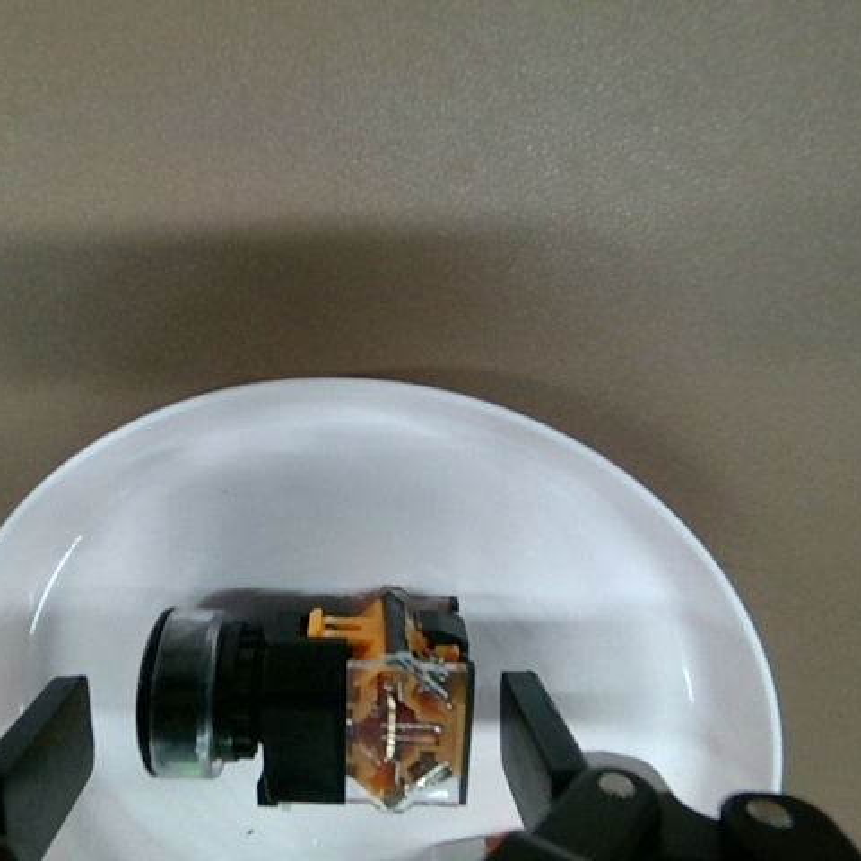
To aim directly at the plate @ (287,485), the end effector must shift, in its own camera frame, up.
